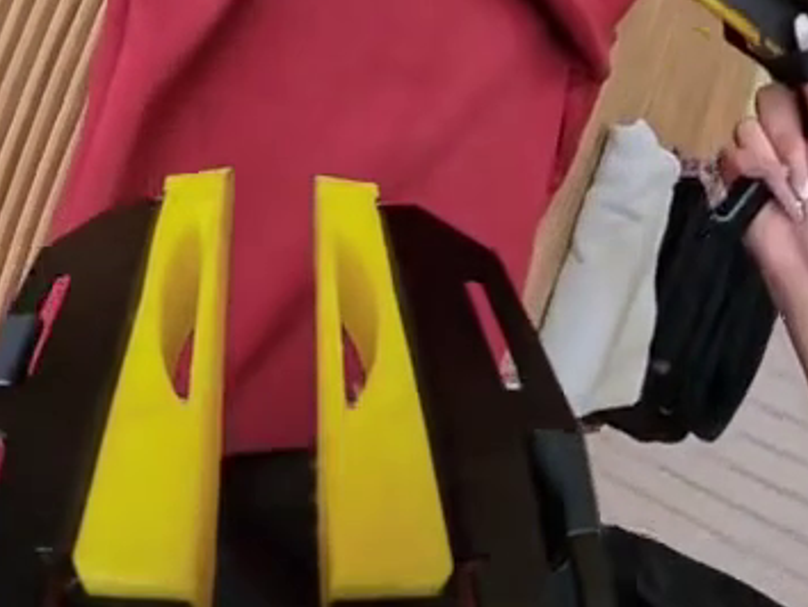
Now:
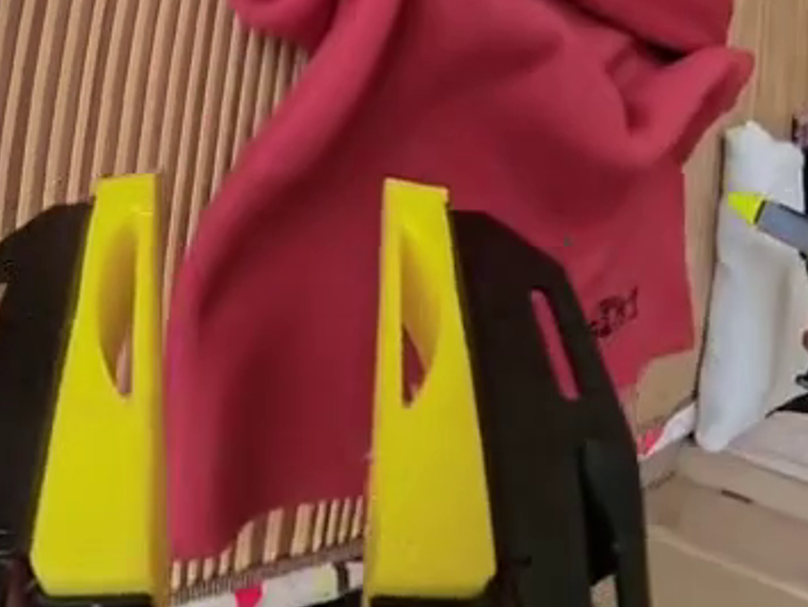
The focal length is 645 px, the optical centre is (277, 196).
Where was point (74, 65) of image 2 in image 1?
out of view
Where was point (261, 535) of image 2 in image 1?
hidden
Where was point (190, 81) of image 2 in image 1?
out of view
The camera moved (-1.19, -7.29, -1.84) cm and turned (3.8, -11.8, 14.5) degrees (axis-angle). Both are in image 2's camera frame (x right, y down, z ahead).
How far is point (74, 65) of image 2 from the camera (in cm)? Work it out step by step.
Same point in image 1: out of view, so can't triangulate
Depth by eye ≈ 19.9 cm
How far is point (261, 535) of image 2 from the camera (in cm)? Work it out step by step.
Same point in image 1: hidden, so can't triangulate
Depth by eye ≈ 26.1 cm
